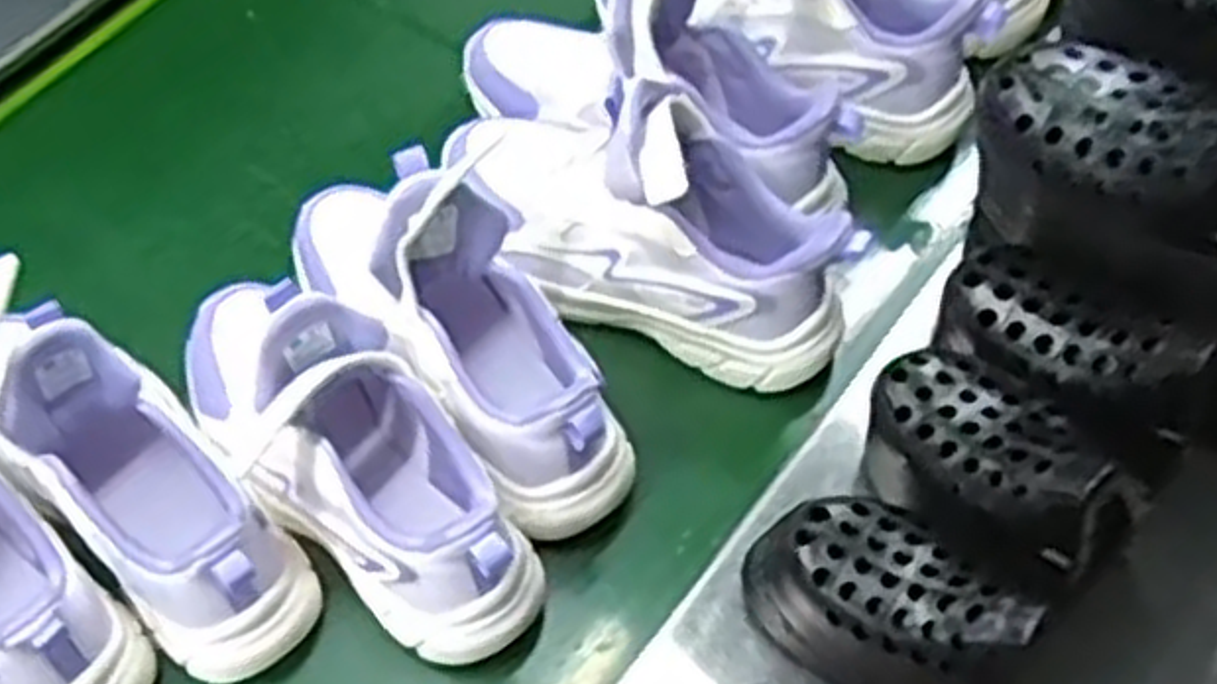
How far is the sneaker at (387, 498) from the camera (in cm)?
68.3
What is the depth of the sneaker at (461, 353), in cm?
72.2
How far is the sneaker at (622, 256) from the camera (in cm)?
75.0
